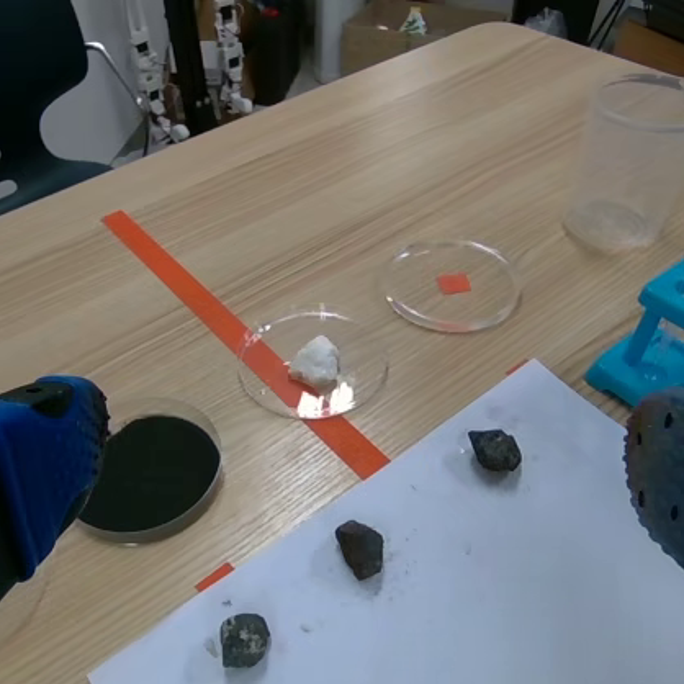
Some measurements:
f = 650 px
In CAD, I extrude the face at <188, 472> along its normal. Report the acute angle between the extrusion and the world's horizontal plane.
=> around 88°
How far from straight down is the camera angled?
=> around 46°
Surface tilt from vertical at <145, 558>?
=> around 90°
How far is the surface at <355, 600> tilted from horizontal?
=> around 1°
